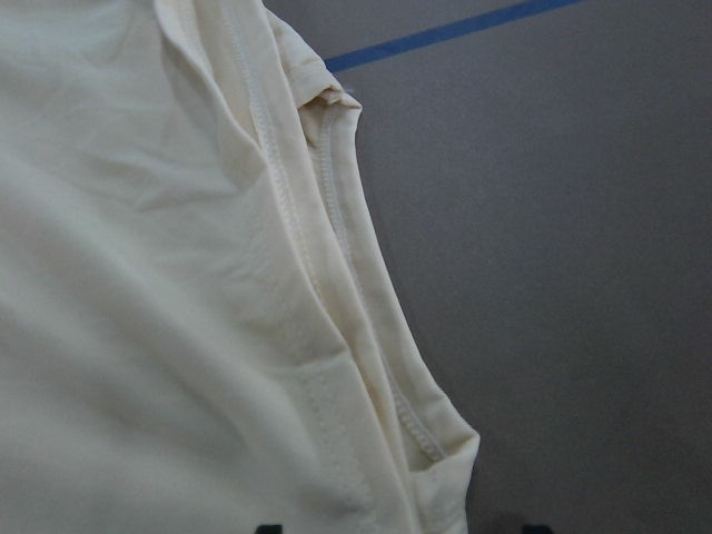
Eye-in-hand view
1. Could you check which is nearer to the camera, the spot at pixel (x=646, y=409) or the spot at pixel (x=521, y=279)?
The spot at pixel (x=646, y=409)
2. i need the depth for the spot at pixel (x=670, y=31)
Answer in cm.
Around 23.2 cm
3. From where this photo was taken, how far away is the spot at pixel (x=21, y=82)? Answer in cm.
Around 26.1 cm
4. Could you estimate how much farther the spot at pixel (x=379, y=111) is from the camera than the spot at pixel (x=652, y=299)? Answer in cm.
Around 5.5 cm
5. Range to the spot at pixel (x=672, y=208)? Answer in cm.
Around 19.3 cm
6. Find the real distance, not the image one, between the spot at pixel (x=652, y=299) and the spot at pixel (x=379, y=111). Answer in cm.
Around 13.5 cm
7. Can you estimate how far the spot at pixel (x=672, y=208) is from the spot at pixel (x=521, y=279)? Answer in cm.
Around 6.5 cm
